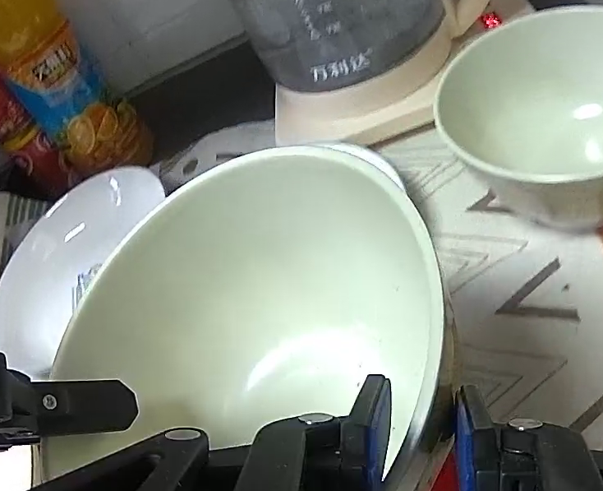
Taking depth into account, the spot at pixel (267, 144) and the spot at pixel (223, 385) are 0.304m apart.
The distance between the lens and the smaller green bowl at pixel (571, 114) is 0.350m.
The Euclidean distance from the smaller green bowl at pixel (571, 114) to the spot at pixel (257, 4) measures 0.214m.
